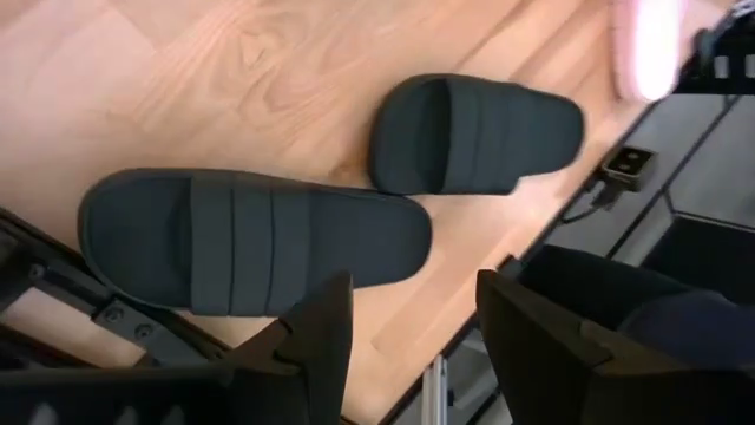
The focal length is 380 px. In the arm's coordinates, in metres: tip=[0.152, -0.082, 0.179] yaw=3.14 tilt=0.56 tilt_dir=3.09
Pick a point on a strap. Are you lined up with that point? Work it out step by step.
Strap: pixel (289, 200)
Spot straight below the gripper: (250, 158)
Error right in the image ≈ 0.008 m
Error up in the image ≈ -0.016 m
Image right, in the arm's axes = (cos(yaw), sin(yaw)) = (cos(3.14), sin(3.14)) = (-1.000, 0.002)
Image up, in the arm's axes = (-sin(yaw), cos(yaw)) = (-0.002, -1.000)
Move = error right × image right + error up × image up = 0.008 × (-1.000, 0.002) + (-0.016) × (-0.002, -1.000) = (-0.008, 0.016) m
Goal = tip + move = (0.152, -0.082) + (-0.008, 0.016) = (0.144, -0.066) m
Distance to move = √((-0.008)² + 0.016²) = 0.018 m
Lined up (within 0.02 m)? 0.018 < 0.02, so yes
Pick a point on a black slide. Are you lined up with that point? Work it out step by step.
Black slide: pixel (470, 133)
Spot straight below the gripper: (250, 158)
Error right in the image ≈ 0.150 m
Error up in the image ≈ 0.010 m
Image right, in the arm's axes = (cos(yaw), sin(yaw)) = (cos(3.14), sin(3.14)) = (-1.000, 0.002)
Image up, in the arm's axes = (-sin(yaw), cos(yaw)) = (-0.002, -1.000)
Move = error right × image right + error up × image up = 0.150 × (-1.000, 0.002) + 0.010 × (-0.002, -1.000) = (-0.150, -0.010) m
Goal = tip + move = (0.152, -0.082) + (-0.150, -0.010) = (0.002, -0.092) m
Distance to move = √((-0.150)² + (-0.010)²) = 0.150 m
Lined up (within 0.02 m)? 0.150 ≥ 0.02, so no
